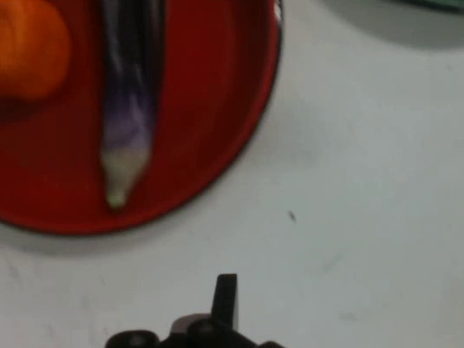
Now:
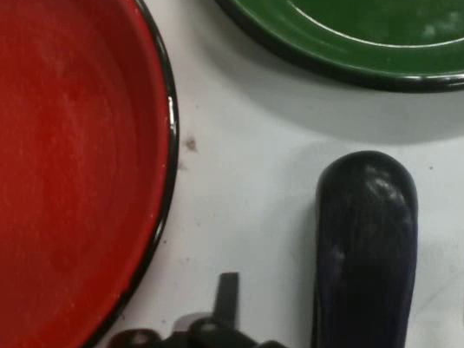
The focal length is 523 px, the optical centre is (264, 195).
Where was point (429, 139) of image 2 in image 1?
[453, 47]
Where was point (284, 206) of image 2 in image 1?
[347, 88]
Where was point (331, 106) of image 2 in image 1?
[387, 15]
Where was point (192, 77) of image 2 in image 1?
out of view
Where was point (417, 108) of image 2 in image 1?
[448, 23]
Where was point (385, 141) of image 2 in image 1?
[423, 45]
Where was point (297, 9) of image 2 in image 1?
out of view
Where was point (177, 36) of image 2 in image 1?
out of view
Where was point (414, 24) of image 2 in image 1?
out of view
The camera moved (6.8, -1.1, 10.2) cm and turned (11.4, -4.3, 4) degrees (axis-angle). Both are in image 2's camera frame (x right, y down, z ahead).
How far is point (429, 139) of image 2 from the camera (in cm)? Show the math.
Same point in image 1: (453, 47)
Lens distortion: small
With the camera's turn undone = (453, 47) rotated by (-11.4, 4.3, -4) degrees = (483, 138)
Shift in x = 483 − 429 = 54 px
Pixels from centre = 483 − 264 = 219 px
Depth = (focal length × move right − pixels from centre × move ahead) / shift = (523 × 6.8 − 219 × 10.2) / 54 = (3556.4 − 2233.8) / 54 = 1322.6 / 54 = 24.5 cm
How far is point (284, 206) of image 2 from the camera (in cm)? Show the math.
Same point in image 1: (347, 88)
Lens distortion: small
With the camera's turn undone = (347, 88) rotated by (-11.4, 4.3, -4) degrees = (382, 186)
Shift in x = 382 − 284 = 98 px
Pixels from centre = 382 − 264 = 118 px
Depth = (focal length × move right − pixels from centre × move ahead) / shift = (523 × 6.8 − 118 × 10.2) / 98 = (3556.4 − 1203.6) / 98 = 2352.8 / 98 = 24.0 cm
